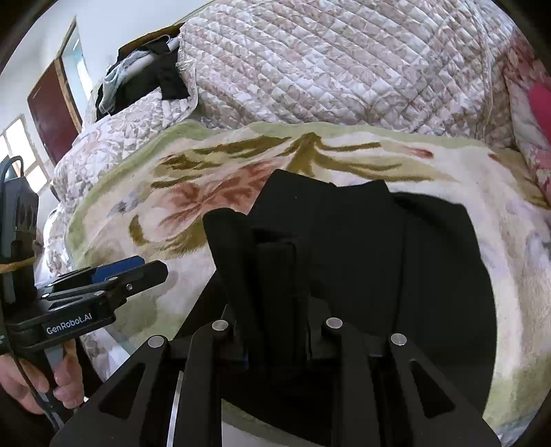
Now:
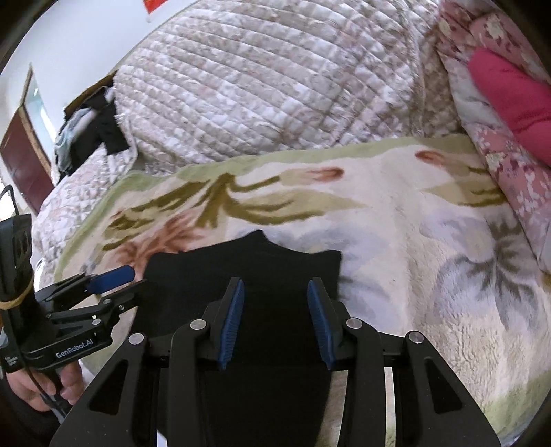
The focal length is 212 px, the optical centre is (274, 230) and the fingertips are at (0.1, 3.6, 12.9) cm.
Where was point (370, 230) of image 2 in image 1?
[471, 202]
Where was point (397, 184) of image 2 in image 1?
[480, 173]
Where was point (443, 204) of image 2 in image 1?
[517, 195]
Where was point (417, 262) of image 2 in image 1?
[509, 232]
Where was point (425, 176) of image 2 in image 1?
[500, 172]
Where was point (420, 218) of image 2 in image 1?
[505, 200]
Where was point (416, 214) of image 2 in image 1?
[501, 197]
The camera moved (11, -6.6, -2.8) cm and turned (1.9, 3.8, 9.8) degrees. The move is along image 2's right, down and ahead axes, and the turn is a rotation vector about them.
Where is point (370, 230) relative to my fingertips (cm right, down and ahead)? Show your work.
Match in image 1: (471, 202)
Lens distortion: too large to triangulate
Depth ≈ 20.9 cm
Right of the camera ≈ 10.2 cm
Down from the camera ≈ 0.1 cm
Offset = (right, down, depth) − fingertips = (10.2, 0.1, 20.9) − (0.1, 3.6, 12.9) = (10.1, -3.5, 8.0) cm
Between the fingers? no
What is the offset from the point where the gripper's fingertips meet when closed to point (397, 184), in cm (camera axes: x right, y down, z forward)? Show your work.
Match in image 1: (480, 173)
Lens distortion: too large to triangulate
Depth ≈ 23.8 cm
Right of the camera ≈ 16.1 cm
Down from the camera ≈ -6.0 cm
Offset = (right, down, depth) − fingertips = (16.1, -6.0, 23.8) − (0.1, 3.6, 12.9) = (16.0, -9.6, 10.9) cm
Between the fingers? no
